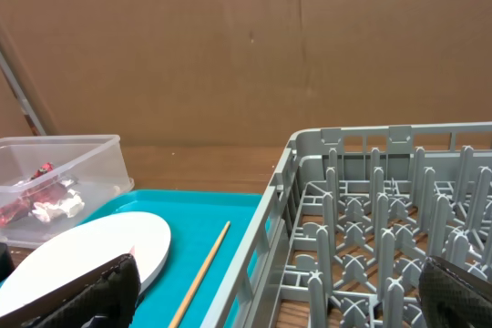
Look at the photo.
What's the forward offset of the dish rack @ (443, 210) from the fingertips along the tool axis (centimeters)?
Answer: about 15.3 centimeters
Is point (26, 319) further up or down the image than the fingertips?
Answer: down
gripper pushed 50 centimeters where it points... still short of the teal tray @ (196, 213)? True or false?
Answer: false
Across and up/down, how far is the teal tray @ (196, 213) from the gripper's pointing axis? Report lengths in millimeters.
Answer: left 127 millimeters, down 186 millimeters
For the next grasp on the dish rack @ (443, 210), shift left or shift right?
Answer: right
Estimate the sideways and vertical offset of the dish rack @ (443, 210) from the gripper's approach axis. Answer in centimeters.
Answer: right 14.8 centimeters, down 7.8 centimeters
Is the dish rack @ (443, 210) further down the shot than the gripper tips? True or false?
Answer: false
